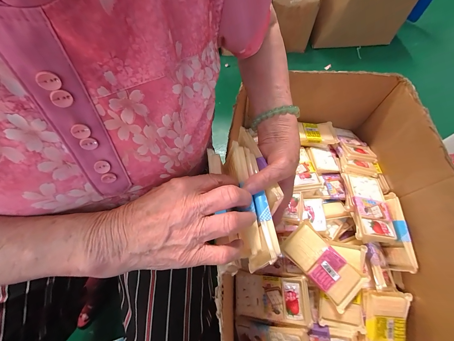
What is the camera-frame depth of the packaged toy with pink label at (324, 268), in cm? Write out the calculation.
Opposite edges: (294, 230), (354, 296)
Physical span across the line of sight ≈ 15.7 cm
Span in the image = √((354 − 294)² + (296 − 230)²) = 89 px
Focal length ≈ 200 px
Depth = focal length × physical span ÷ span in the image = 200 × 15.7 ÷ 89 = 35.3 cm
